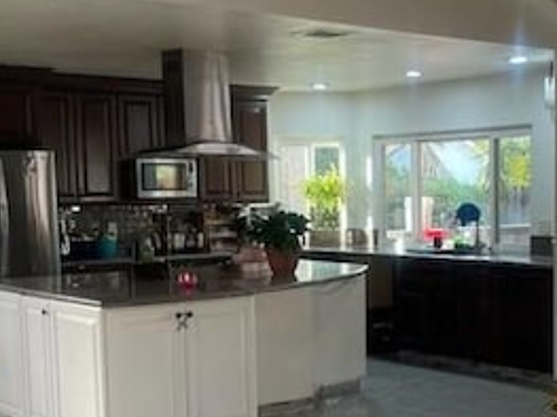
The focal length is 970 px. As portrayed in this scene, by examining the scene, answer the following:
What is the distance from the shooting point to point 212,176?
8.94m

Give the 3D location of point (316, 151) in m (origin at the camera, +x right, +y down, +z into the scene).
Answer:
(0.42, -0.60, 10.40)

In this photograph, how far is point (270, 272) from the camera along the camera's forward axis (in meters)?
6.45

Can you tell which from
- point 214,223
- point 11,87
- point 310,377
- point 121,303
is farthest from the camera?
point 214,223

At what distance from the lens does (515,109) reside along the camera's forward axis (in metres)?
8.49

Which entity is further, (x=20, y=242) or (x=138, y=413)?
(x=20, y=242)

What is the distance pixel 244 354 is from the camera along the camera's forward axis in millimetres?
5458

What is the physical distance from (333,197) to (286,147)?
75 cm

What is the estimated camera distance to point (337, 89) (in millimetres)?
9818

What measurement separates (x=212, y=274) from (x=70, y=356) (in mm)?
1553

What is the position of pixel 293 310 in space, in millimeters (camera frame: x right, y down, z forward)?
(97, 650, 6209)

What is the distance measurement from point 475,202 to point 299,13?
414 cm

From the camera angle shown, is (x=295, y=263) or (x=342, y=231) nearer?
(x=295, y=263)

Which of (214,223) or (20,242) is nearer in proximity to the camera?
(20,242)

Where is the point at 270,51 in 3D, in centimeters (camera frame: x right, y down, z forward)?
(-4, -107, 688)

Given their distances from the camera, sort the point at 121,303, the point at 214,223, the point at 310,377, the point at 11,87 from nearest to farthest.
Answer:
the point at 121,303
the point at 310,377
the point at 11,87
the point at 214,223

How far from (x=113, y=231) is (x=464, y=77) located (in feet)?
11.1

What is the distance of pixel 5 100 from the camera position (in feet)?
25.4

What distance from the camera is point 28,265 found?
7.19 meters

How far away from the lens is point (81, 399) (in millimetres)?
5142

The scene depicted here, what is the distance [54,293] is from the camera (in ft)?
17.5

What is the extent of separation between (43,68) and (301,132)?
10.1 ft

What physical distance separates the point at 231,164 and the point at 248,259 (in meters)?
2.47
